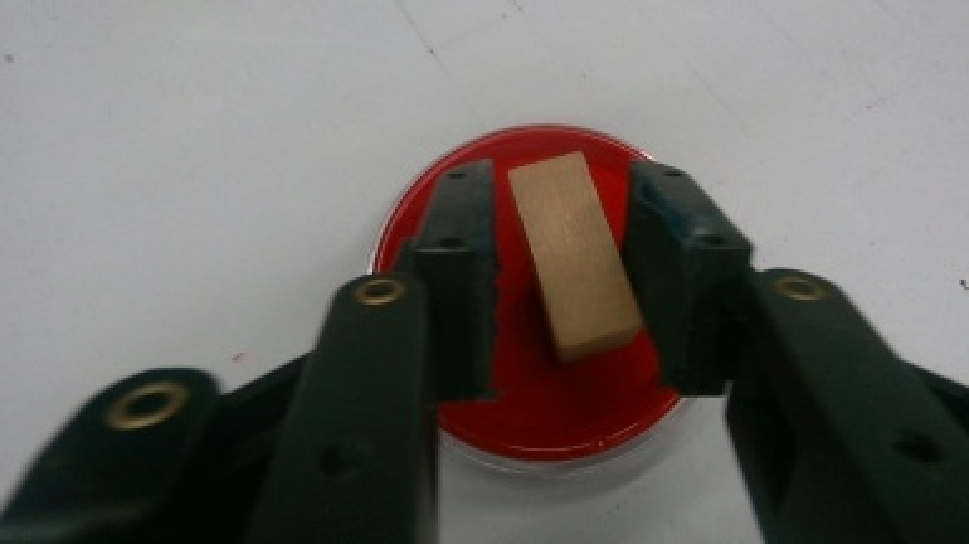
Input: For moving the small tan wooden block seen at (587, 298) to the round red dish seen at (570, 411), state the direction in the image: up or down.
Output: down
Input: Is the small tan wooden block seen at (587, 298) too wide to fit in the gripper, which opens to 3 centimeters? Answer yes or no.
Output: No.
